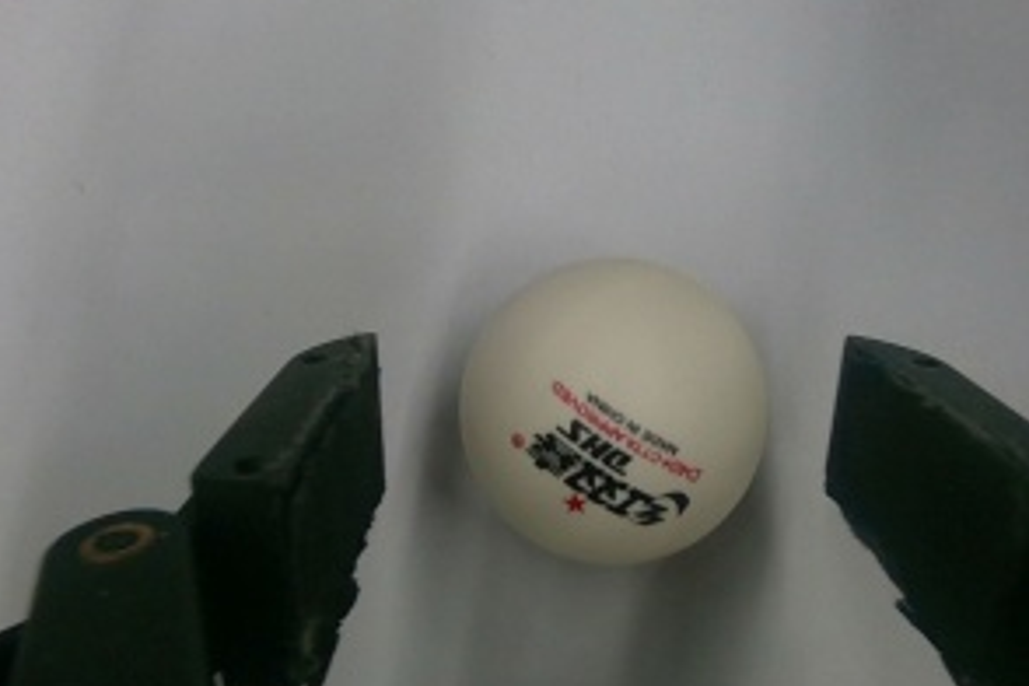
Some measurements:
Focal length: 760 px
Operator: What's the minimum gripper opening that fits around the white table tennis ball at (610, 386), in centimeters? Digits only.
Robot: 3.3
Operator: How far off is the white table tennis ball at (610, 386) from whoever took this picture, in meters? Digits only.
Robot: 0.076
